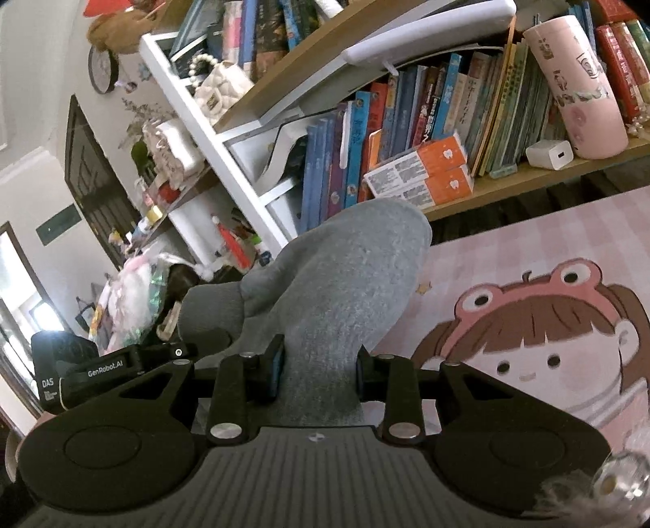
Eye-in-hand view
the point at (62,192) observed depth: 76 inches
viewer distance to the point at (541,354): 6 inches
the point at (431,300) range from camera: 11 inches
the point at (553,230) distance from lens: 9 inches
